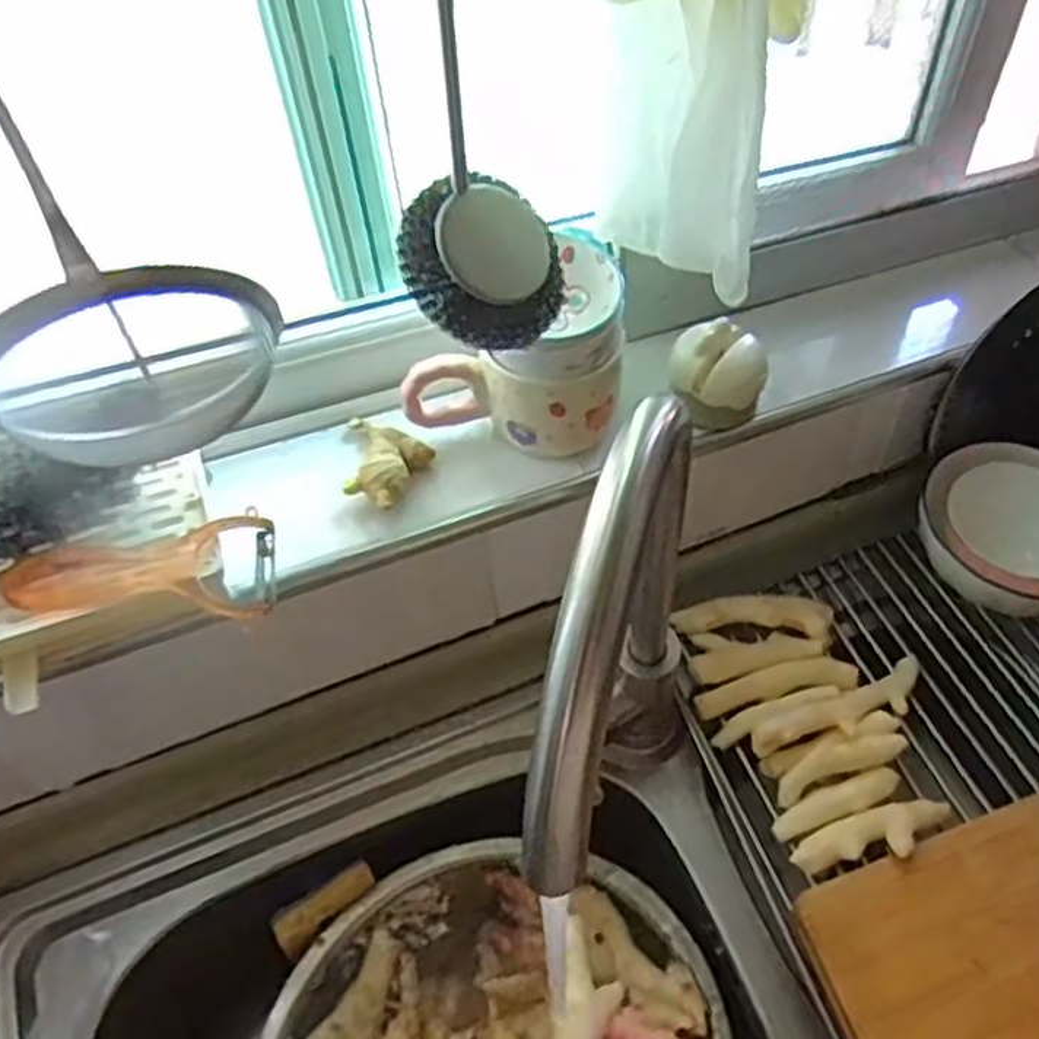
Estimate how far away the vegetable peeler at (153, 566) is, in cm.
47.5
